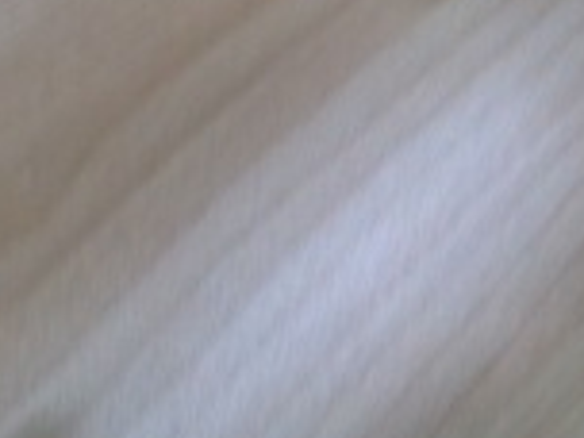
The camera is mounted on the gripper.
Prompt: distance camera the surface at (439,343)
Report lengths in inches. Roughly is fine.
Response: 5 in

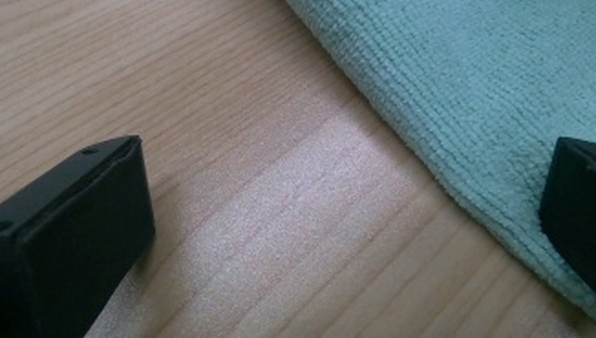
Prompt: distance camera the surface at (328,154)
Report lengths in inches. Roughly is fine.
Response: 4 in

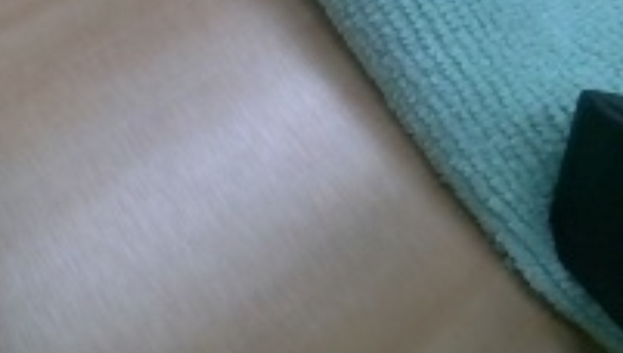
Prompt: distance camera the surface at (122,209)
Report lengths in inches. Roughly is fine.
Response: 4 in

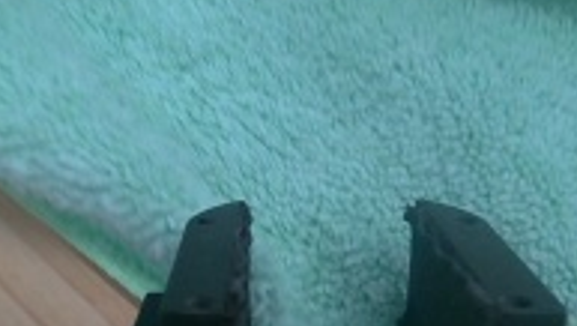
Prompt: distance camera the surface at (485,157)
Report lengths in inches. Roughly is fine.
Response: 4 in

